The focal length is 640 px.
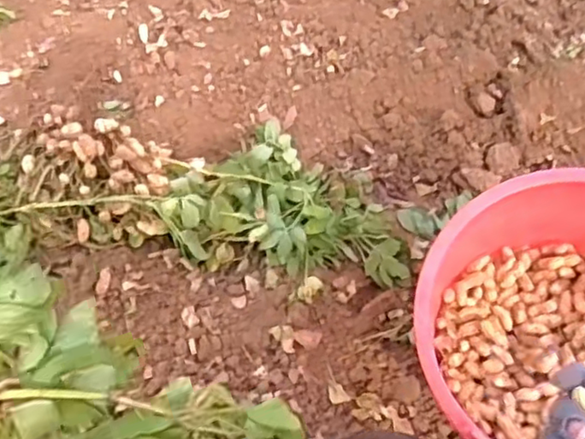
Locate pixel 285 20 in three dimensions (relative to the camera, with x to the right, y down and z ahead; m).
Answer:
(-0.015, -0.389, 1.264)

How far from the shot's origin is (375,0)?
1.39m

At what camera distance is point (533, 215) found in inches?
33.33

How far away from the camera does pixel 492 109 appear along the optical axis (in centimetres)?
116.1

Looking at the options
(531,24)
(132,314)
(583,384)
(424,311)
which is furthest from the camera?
(531,24)

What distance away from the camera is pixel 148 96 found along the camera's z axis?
1140mm

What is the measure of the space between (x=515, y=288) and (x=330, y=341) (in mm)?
249

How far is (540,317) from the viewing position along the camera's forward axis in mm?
761

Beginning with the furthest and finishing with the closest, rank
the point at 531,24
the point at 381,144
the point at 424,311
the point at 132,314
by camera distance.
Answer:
the point at 531,24
the point at 381,144
the point at 132,314
the point at 424,311

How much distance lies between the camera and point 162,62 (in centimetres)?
119.3

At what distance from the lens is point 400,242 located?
37.18 inches

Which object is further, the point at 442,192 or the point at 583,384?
the point at 442,192

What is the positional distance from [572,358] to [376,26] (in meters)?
0.80

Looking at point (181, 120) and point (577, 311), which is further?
point (181, 120)

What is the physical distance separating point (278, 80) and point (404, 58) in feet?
0.79

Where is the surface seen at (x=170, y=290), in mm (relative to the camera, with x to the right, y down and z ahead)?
(-173, 101, 897)

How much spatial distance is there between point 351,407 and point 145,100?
64.7 centimetres

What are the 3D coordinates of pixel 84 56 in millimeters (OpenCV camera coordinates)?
(-385, -300, 1179)

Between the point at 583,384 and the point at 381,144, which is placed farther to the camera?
the point at 381,144

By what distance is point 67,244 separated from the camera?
89.9 centimetres

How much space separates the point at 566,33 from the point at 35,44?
1055 millimetres

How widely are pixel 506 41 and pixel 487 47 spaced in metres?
0.05

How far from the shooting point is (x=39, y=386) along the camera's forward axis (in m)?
0.35
